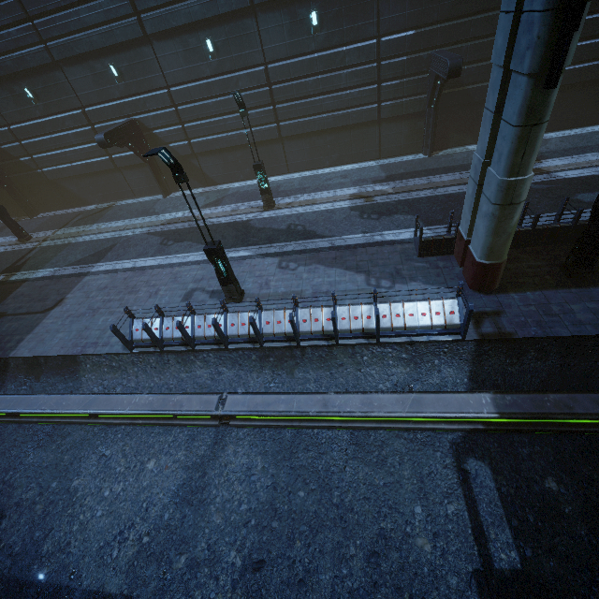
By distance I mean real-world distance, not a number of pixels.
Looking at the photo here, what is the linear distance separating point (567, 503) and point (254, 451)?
7.17 m

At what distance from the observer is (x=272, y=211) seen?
54.8ft

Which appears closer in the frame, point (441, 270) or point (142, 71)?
point (441, 270)

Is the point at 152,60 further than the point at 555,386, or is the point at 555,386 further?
the point at 152,60

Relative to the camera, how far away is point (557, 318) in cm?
828

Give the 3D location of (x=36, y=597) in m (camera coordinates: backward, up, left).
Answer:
(-6.83, -6.80, 5.99)

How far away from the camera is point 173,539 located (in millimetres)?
7145

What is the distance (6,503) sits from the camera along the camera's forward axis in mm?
8570

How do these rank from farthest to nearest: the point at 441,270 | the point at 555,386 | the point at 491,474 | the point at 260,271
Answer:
the point at 260,271 > the point at 441,270 > the point at 555,386 > the point at 491,474

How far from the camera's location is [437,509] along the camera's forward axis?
21.7 feet

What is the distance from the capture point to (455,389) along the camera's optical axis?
835cm

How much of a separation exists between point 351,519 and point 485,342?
18.8ft

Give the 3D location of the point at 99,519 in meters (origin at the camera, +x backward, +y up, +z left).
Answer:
(-7.77, -5.72, 5.19)

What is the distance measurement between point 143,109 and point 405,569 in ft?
79.2

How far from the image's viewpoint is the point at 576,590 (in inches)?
213

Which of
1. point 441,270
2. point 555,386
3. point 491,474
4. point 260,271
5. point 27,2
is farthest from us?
point 27,2

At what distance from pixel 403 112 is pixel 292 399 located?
17221mm

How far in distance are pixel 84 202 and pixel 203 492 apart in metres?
24.9

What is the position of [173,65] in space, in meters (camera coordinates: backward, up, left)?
(-16.91, 13.18, 7.11)

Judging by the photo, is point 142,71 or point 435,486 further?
point 142,71

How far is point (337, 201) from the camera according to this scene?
16031mm

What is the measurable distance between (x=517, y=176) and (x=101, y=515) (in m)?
13.4

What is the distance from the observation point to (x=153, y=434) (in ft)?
30.4
